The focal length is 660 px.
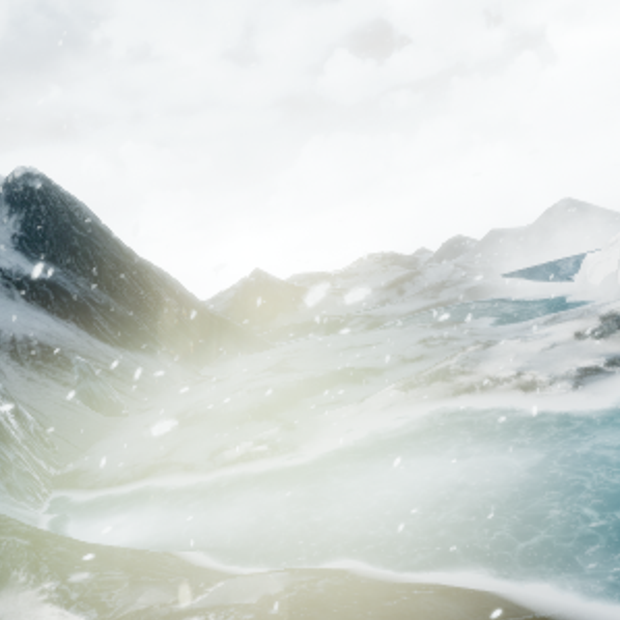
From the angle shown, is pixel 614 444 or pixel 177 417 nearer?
pixel 614 444

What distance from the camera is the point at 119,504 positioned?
41.7ft

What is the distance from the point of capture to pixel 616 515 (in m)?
8.03

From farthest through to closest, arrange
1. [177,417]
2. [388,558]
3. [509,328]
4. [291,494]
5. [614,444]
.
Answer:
1. [509,328]
2. [177,417]
3. [291,494]
4. [614,444]
5. [388,558]

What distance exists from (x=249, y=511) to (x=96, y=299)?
16617 millimetres

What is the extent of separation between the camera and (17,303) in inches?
902

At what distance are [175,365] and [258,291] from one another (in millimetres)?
19195

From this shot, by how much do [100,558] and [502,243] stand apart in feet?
179

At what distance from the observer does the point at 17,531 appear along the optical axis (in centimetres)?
806

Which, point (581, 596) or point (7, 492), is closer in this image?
point (581, 596)

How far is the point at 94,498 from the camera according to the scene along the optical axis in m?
13.2

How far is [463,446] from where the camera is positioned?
38.2ft

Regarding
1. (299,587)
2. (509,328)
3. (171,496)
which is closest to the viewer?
(299,587)

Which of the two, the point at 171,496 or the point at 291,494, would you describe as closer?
the point at 291,494

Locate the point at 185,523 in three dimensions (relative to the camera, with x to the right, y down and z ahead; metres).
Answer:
(-2.14, 3.67, 11.10)

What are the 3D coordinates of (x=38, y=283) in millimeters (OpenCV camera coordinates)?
(-10113, -945, 24071)

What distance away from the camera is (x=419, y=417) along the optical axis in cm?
1351

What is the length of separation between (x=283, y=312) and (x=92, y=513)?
1167 inches

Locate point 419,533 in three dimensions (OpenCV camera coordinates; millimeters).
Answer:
(1417, 2954, 8698)

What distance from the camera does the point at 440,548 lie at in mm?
8121

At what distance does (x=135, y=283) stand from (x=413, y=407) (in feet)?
55.5

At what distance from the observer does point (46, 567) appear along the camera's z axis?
7.27 m

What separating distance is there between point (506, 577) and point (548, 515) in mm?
1811
